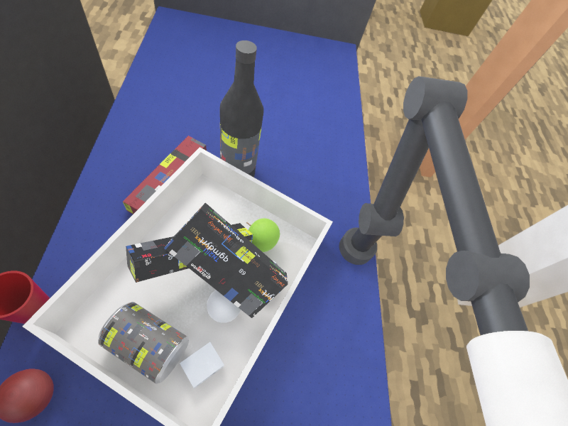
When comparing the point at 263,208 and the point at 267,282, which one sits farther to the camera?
the point at 263,208

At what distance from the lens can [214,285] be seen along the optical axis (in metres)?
0.503

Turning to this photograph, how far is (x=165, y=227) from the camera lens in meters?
0.637

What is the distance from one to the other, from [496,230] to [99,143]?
2065mm

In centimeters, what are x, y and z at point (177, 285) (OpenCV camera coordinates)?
(-18.9, 12.9, 58.6)

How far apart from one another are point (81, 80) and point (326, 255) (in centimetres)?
98.9

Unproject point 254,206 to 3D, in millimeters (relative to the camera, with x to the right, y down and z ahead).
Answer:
(-62, -13, 692)

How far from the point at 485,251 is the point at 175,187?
51.4 centimetres

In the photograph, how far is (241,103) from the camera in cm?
53.5

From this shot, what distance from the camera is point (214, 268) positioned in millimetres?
495

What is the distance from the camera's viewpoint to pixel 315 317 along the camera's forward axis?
60.0 centimetres

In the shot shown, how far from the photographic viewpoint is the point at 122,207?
646 millimetres

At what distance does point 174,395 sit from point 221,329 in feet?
0.385

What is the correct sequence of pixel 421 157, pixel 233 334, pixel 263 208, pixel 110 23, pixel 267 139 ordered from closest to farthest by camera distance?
1. pixel 421 157
2. pixel 233 334
3. pixel 263 208
4. pixel 267 139
5. pixel 110 23

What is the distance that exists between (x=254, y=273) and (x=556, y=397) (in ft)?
1.175

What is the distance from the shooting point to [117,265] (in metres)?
0.584

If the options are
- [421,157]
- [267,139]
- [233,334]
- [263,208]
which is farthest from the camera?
[267,139]

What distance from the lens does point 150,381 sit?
50.7cm

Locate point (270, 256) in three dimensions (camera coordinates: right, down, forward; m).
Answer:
(-0.027, 0.085, 0.642)

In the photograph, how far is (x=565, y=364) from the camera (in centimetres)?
159.2

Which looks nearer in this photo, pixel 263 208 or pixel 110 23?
pixel 263 208

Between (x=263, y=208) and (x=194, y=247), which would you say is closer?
(x=194, y=247)

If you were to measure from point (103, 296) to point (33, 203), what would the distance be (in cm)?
55.2
